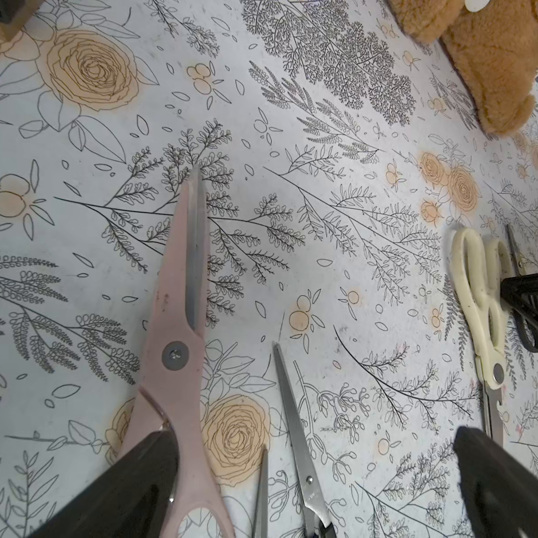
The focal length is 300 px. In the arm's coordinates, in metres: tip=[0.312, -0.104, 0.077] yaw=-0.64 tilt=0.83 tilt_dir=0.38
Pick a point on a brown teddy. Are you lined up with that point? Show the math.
Brown teddy: pixel (499, 41)
Spot straight below the gripper: (240, 403)
Error right in the picture ≈ 0.202 m
Error up in the picture ≈ 0.266 m
Picture right, in the arm's axes = (cos(yaw), sin(yaw)) = (cos(-0.64), sin(-0.64)) = (0.802, -0.597)
Picture up, in the arm's axes = (-sin(yaw), cos(yaw)) = (0.597, 0.802)
Move = error right · picture right + error up · picture up = 0.202 · (0.802, -0.597) + 0.266 · (0.597, 0.802) = (0.321, 0.093) m
New position = tip + move = (0.312, -0.104) + (0.321, 0.093) = (0.633, -0.011) m
Length of the move = √(0.321² + 0.093²) = 0.334 m
Lined up (within 0.02 m)? 0.334 ≥ 0.02, so no
